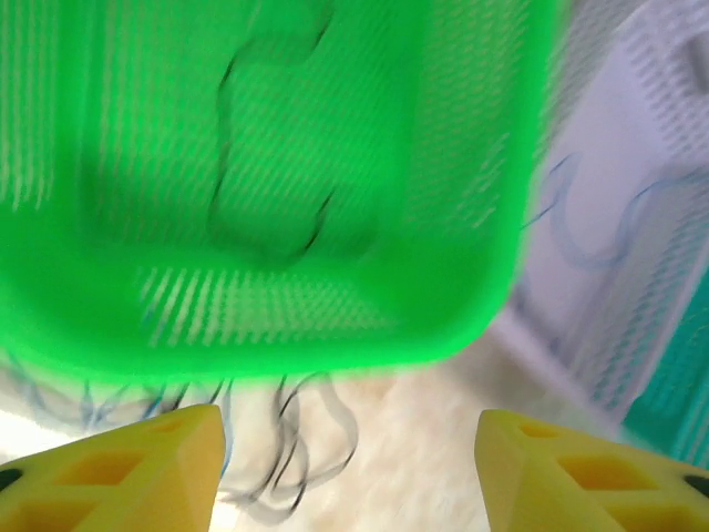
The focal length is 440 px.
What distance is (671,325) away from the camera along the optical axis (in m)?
0.405

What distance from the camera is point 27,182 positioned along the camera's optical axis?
17.2 centimetres

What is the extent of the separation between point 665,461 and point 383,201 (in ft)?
0.848

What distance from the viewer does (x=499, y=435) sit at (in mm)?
81

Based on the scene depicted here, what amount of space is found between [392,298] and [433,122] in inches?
4.74

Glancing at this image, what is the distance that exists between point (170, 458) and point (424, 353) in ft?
0.571

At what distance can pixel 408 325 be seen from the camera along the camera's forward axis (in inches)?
9.47

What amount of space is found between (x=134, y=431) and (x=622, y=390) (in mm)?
441

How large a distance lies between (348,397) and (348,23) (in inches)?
10.18

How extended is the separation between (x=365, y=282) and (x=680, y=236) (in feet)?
1.202

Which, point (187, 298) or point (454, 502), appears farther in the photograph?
point (454, 502)

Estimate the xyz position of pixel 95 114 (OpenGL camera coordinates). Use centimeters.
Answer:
(-12.6, 7.8, -21.7)

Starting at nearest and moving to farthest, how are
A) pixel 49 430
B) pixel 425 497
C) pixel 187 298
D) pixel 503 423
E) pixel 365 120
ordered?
pixel 503 423 < pixel 187 298 < pixel 49 430 < pixel 365 120 < pixel 425 497

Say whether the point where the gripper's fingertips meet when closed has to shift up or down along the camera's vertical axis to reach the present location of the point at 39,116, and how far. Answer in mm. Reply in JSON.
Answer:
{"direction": "up", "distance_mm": 99}

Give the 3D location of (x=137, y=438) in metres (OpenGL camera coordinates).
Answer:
(-0.036, -0.029, -0.074)

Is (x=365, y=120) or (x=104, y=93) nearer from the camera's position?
(x=104, y=93)

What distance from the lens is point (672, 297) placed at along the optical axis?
0.417 metres

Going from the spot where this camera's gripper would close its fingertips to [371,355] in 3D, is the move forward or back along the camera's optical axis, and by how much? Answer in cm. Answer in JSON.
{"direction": "forward", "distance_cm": 11.8}

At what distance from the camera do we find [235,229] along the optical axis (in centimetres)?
26.4

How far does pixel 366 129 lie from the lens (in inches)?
11.67

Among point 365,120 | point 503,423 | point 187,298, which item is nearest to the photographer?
point 503,423

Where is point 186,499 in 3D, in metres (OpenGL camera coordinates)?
(-0.028, -0.040, -0.075)

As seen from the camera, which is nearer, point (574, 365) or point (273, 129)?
point (273, 129)

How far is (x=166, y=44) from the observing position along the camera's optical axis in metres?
0.228

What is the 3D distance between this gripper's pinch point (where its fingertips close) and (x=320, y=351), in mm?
105

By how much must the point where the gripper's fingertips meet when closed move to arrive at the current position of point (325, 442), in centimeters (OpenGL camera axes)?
(-1.7, -9.5, -23.2)

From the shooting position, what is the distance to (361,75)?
288mm
